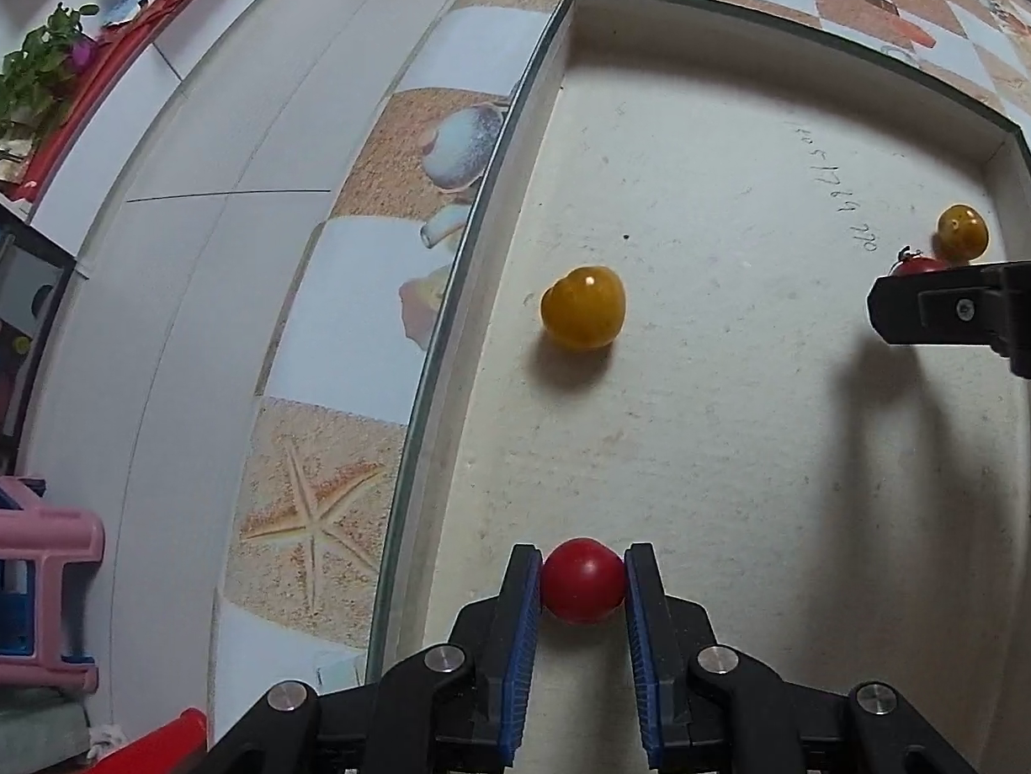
Q1. Which has the lower depth value, the shallow white tray or the red cherry tomato at (x=581, y=574)?
A1. The red cherry tomato

Q2. distance camera the yellow tomato at (x=581, y=312)
A2. Roughly 12.8 cm

Q3. How far should the jaws open to grab the yellow tomato at (x=581, y=312)?
A3. Roughly 2.1 cm

